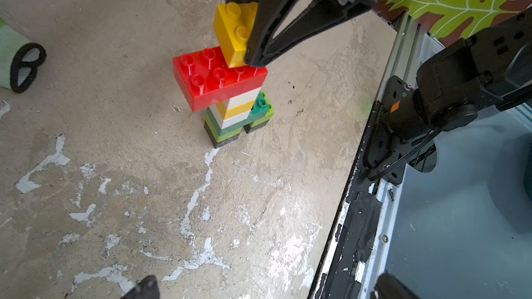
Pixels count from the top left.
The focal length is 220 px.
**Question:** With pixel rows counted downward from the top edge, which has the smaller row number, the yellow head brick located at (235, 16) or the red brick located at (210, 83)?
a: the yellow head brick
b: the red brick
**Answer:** a

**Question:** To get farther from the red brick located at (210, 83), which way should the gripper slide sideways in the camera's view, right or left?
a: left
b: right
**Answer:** b

